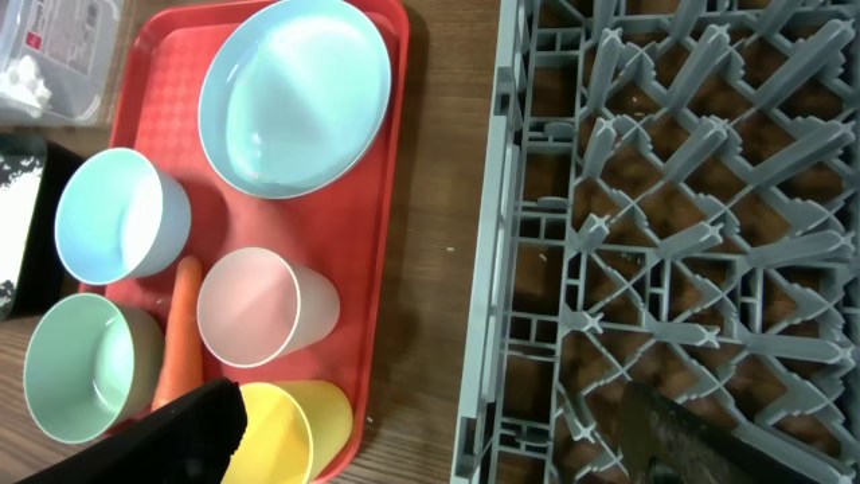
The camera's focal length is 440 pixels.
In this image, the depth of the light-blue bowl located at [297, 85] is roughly 39.1 centimetres.
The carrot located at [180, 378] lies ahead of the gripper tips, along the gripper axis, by 19.8 centimetres.
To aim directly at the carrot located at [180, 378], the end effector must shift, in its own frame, down.
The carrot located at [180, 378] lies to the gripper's left.
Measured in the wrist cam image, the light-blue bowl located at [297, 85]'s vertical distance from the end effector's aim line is 3.6 centimetres up.
